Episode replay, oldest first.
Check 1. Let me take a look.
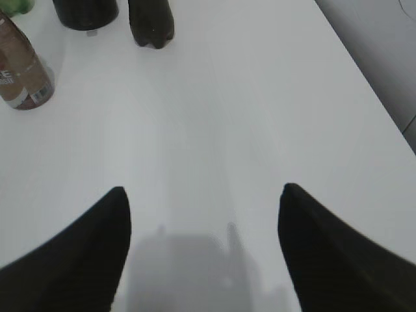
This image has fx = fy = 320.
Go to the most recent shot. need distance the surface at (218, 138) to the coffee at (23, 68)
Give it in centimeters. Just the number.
21.3
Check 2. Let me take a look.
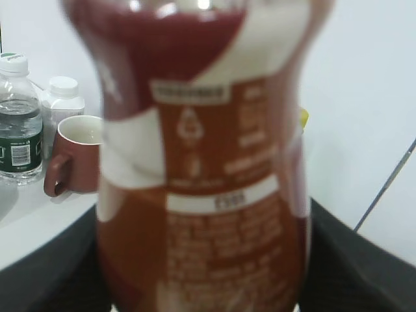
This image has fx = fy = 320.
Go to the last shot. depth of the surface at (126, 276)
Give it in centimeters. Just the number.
7.2
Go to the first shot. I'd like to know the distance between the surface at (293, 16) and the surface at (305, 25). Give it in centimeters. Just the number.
2.7
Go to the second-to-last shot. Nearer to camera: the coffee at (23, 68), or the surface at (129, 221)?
surface at (129, 221)
